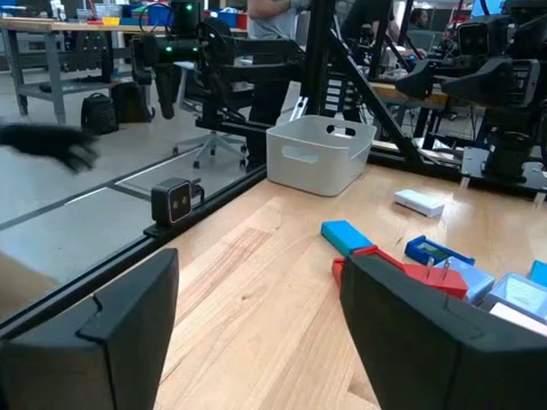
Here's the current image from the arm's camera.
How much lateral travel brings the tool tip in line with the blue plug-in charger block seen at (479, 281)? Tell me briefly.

227 millimetres to the right or so.

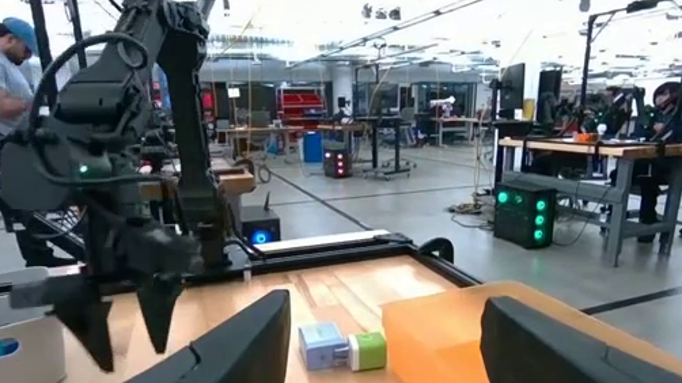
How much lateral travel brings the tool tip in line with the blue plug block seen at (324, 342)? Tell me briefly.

37 millimetres to the left or so.

